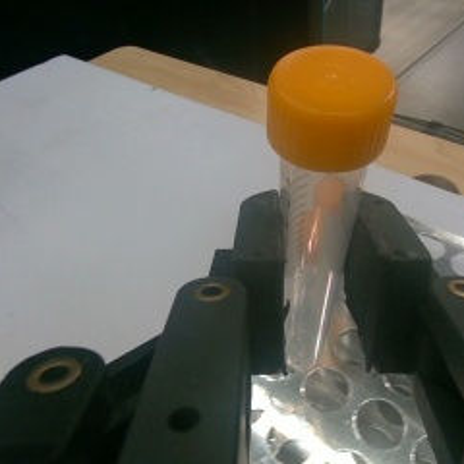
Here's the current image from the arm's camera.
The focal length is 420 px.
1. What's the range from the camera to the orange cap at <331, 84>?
I'd estimate 2.3 inches.
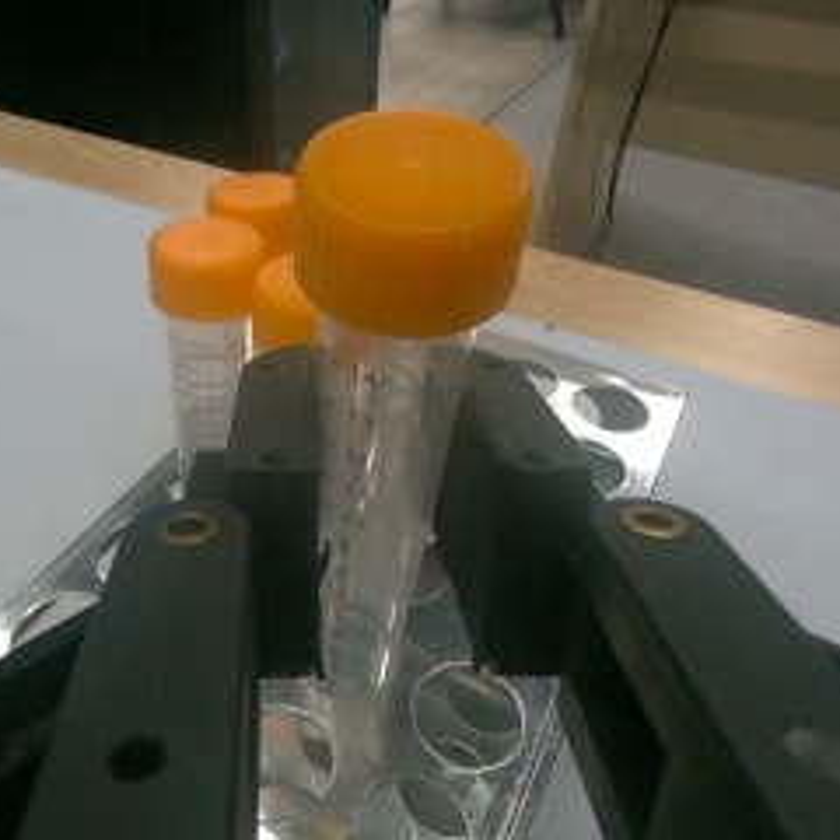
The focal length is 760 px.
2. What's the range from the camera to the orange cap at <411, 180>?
I'd estimate 2.5 inches.
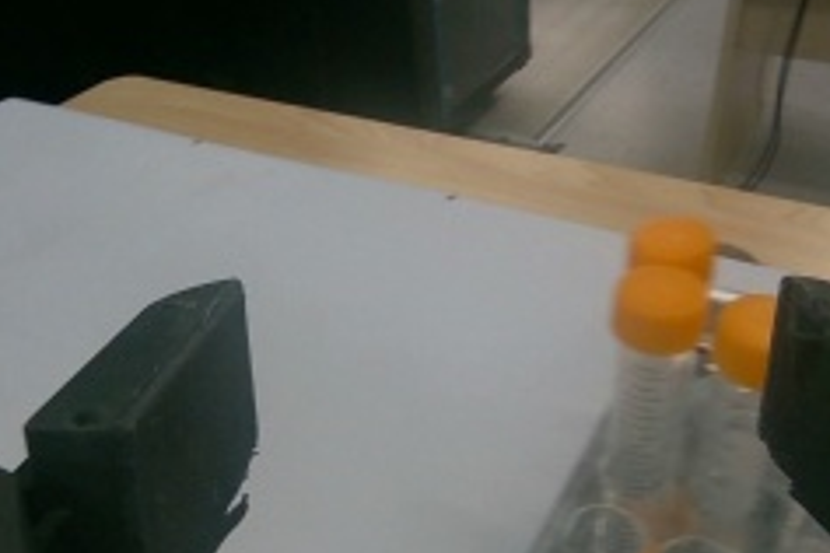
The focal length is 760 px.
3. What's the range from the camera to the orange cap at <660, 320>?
I'd estimate 6.4 inches.
